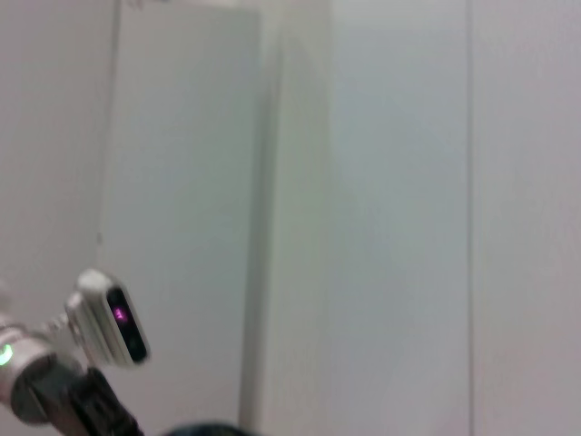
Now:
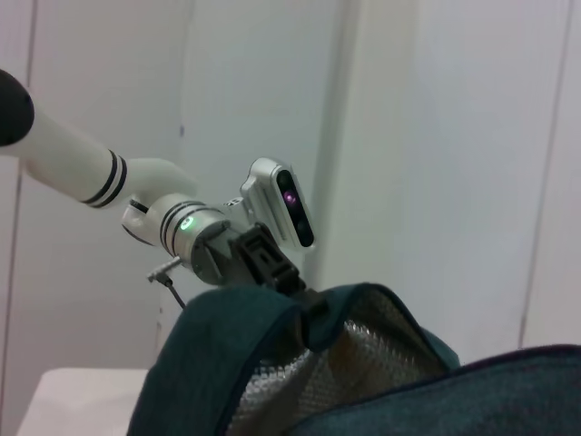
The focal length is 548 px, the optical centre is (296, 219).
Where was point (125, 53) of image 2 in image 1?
[37, 166]
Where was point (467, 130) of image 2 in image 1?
[389, 229]
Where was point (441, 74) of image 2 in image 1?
[359, 173]
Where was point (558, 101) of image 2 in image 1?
[476, 195]
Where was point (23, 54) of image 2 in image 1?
out of view
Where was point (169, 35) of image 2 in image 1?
[85, 146]
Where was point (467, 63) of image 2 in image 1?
[382, 160]
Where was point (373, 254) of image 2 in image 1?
[309, 368]
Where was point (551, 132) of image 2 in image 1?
[473, 228]
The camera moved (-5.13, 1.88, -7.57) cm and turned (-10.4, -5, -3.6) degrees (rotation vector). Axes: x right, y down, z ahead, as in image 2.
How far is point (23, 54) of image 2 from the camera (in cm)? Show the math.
Match in image 1: out of view, so can't triangulate
Depth by eye ~ 133.8 cm
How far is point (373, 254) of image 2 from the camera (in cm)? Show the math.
Match in image 1: (309, 368)
Lens distortion: small
Corrected for the turn = (309, 368) rotated by (10.4, 5, 3.6) degrees = (350, 268)
Parallax in x = 350 - 373 = -23 px
Pixels from centre = 350 - 296 = 54 px
Depth = (focal length * move right - pixels from centre * move ahead) / parallax = (548 * (-5.13) - 54 * (-7.57)) / (-23) = (-2811.24 - (-408.78)) / (-23) = -2402.46 / (-23) = 104.5 cm
